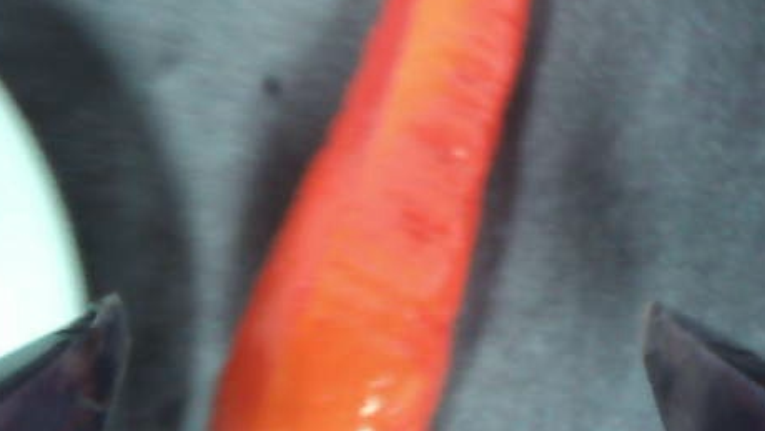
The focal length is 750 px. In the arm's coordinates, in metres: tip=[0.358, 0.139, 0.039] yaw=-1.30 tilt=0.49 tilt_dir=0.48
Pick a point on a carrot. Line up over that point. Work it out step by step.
Carrot: pixel (333, 380)
Where the gripper would land: (388, 324)
Error right in the picture ≈ -0.007 m
Error up in the picture ≈ -0.008 m
Picture right, in the arm's axes = (cos(yaw), sin(yaw)) = (cos(-1.30), sin(-1.30)) = (0.267, -0.964)
Picture up, in the arm's axes = (-sin(yaw), cos(yaw)) = (0.964, 0.267)
Move = error right × picture right + error up × picture up = -0.007 × (0.267, -0.964) + (-0.008) × (0.964, 0.267) = (-0.010, 0.005) m
Target = tip + move = (0.358, 0.139) + (-0.010, 0.005) = (0.348, 0.144) m
Length of the move = √((-0.010)² + 0.005²) = 0.011 m
Already lined up (within 0.02 m)? 0.011 < 0.02, so yes
